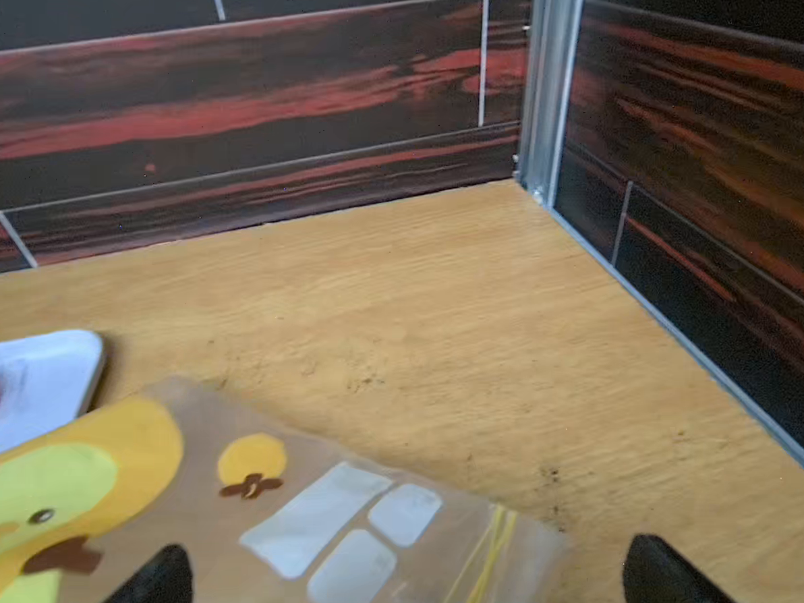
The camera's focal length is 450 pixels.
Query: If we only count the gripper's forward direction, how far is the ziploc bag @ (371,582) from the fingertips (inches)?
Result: 0.9 in
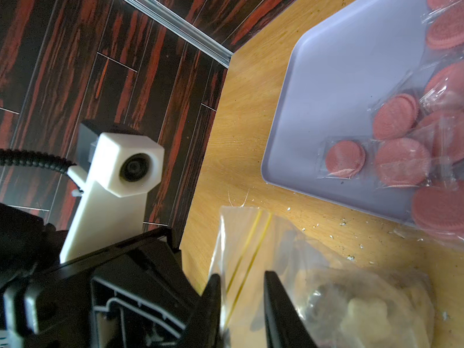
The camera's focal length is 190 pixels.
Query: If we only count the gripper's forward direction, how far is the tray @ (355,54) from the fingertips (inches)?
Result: 9.8 in
